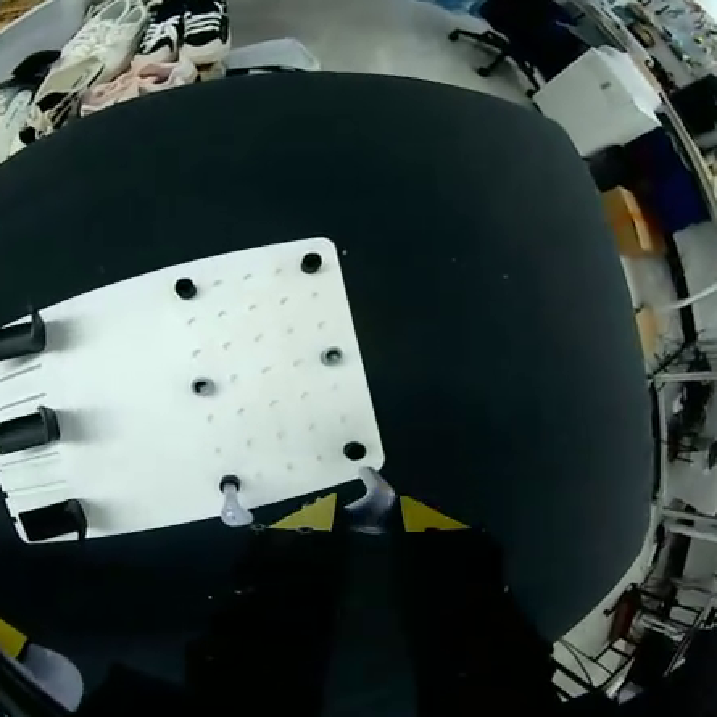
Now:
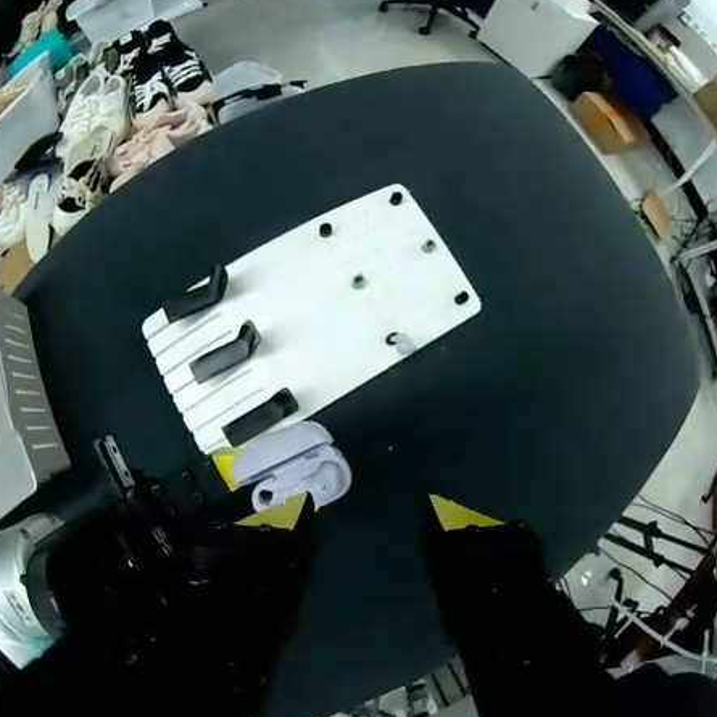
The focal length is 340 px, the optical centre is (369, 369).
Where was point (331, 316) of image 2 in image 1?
[157, 423]
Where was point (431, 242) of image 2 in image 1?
[335, 350]
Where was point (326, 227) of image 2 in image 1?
[186, 285]
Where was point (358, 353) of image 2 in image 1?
[179, 488]
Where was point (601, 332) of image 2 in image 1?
[546, 510]
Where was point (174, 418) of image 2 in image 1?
out of view
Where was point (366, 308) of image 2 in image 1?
[204, 428]
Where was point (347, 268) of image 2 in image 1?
[200, 357]
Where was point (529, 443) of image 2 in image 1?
[395, 629]
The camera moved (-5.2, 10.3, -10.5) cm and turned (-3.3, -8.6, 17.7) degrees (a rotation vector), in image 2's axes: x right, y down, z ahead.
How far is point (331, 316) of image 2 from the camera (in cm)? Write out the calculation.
Match in image 1: (157, 423)
Lens distortion: too large to triangulate
Depth by eye ≈ 29.9 cm
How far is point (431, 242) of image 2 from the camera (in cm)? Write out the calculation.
Match in image 1: (335, 350)
Lens distortion: too large to triangulate
Depth by eye ≈ 30.9 cm
